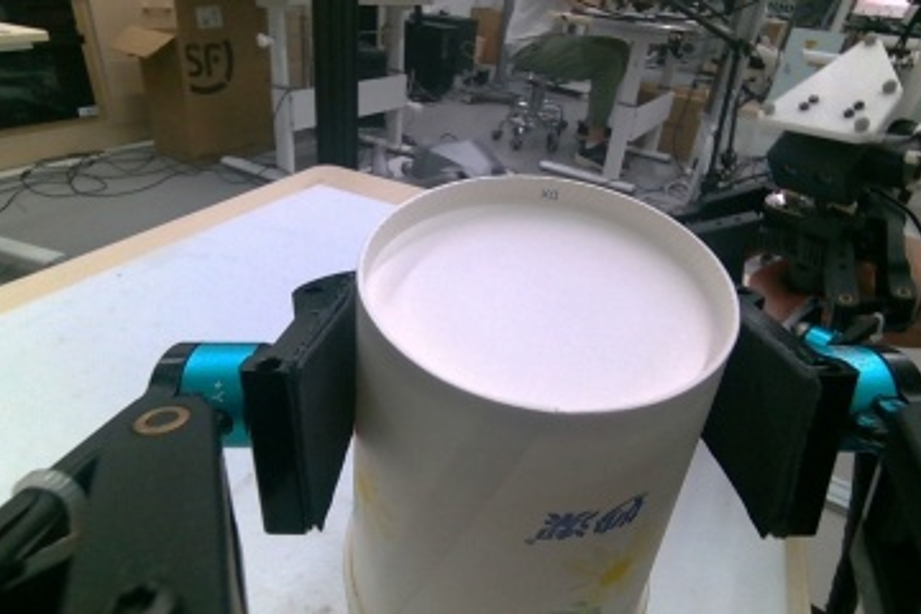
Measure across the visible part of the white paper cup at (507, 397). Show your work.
True size ≈ 5.1 cm
Opposite edges: (358, 391), (706, 406)
Size in the image = √((706 − 358)² + (406 − 391)²) = 348 px
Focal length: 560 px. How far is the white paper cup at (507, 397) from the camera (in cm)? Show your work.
Depth = focal length × true size ÷ size in the image = 560 × 5.1 ÷ 348 = 8.2 cm
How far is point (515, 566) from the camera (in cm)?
8.2
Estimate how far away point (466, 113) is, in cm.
373.5
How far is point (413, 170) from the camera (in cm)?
216.7
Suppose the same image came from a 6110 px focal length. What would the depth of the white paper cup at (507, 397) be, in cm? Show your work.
Depth = focal length × true size ÷ size in the image = 6110 × 5.1 ÷ 348 = 89.5 cm
